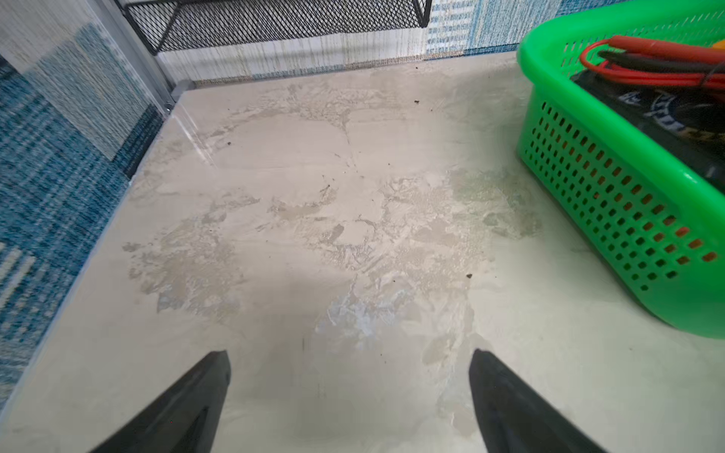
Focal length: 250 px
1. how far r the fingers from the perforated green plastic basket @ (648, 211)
19.0cm
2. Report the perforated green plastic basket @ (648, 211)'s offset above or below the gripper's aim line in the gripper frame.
up 2.5cm
